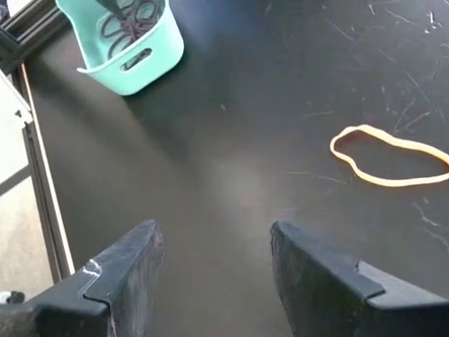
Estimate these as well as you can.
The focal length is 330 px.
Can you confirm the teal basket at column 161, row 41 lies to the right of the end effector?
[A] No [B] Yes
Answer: [A] No
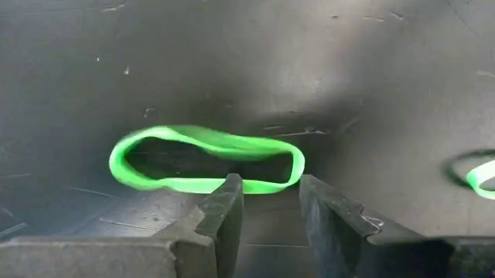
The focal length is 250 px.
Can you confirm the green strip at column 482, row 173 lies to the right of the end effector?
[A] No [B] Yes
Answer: [B] Yes
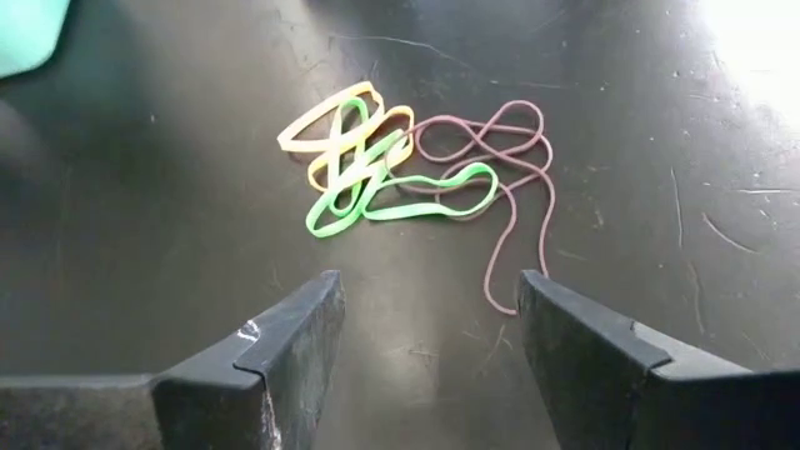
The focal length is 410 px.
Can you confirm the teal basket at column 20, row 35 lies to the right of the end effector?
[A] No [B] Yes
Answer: [A] No
